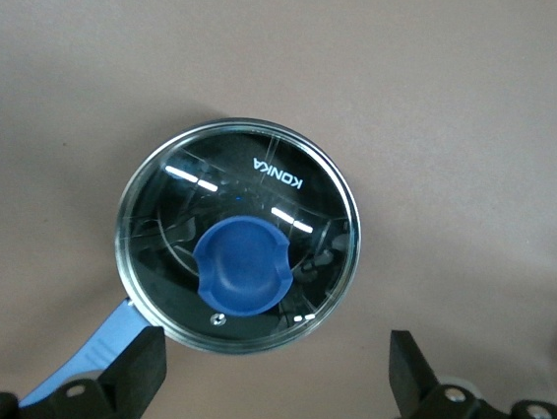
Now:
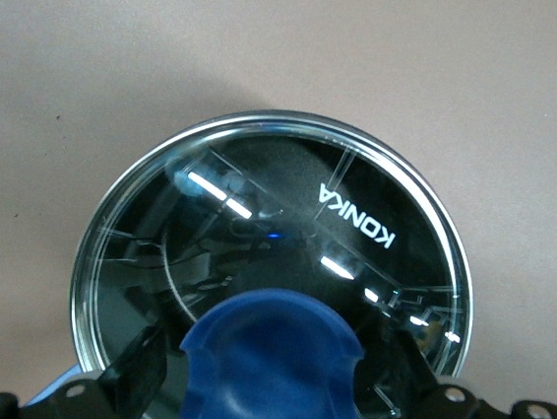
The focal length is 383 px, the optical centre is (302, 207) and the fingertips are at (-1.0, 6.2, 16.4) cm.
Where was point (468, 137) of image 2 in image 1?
[356, 109]
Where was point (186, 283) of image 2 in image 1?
[183, 240]
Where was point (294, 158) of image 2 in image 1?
[239, 144]
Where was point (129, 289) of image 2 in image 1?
[140, 253]
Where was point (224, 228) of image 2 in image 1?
[202, 199]
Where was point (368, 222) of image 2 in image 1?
[285, 175]
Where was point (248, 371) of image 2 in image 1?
[231, 268]
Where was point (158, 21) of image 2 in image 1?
[125, 63]
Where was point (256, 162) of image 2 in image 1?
[213, 151]
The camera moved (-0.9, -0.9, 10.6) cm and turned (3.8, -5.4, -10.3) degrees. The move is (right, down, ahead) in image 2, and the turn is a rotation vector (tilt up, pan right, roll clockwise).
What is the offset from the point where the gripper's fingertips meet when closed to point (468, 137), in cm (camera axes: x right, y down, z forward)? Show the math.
Match in image 1: (356, 109)
Lens distortion: small
Without the rotation = (356, 109) rotated by (-3.8, 5.4, 10.3) degrees = (407, 148)
Parallax in x = 407 - 468 = -61 px
Pixels from centre = 407 - 302 = 105 px
Depth = (focal length * move right - pixels from centre * move ahead) / parallax = (383 * (-0.9) - 105 * 10.6) / (-61) = (-344.7 - 1113) / (-61) = -1457.7 / (-61) = 23.9 cm
Right of the camera = (x - centre x) * depth / focal length = (468 - 302) * 23.9 / 383 = 10.4 cm
Down from the camera = (y - centre y) * depth / focal length = (137 - 207) * 23.9 / 383 = -4.4 cm
Offset = (right, down, depth) - fingertips = (10.4, -4.4, 23.9) - (-1.0, 6.2, 16.4) = (11.4, -10.6, 7.5) cm
Between the fingers? no
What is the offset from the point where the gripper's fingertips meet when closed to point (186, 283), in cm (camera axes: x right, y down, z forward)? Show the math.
Match in image 1: (183, 240)
Lens distortion: small
Without the rotation = (183, 240) rotated by (-3.8, 5.4, 10.3) degrees = (215, 246)
Parallax in y = 246 - 283 = -37 px
Pixels from centre = 246 - 207 = 39 px
Depth = (focal length * move down - pixels from centre * move ahead) / parallax = (383 * (-0.9) - 39 * 10.6) / (-37) = (-344.7 - 413.4) / (-37) = -758.1 / (-37) = 20.5 cm
Right of the camera = (x - centre x) * depth / focal length = (186 - 302) * 20.5 / 383 = -6.2 cm
Down from the camera = (y - centre y) * depth / focal length = (283 - 207) * 20.5 / 383 = 4.1 cm
Offset = (right, down, depth) - fingertips = (-6.2, 4.1, 20.5) - (-1.0, 6.2, 16.4) = (-5.2, -2.1, 4.1) cm
Between the fingers? no
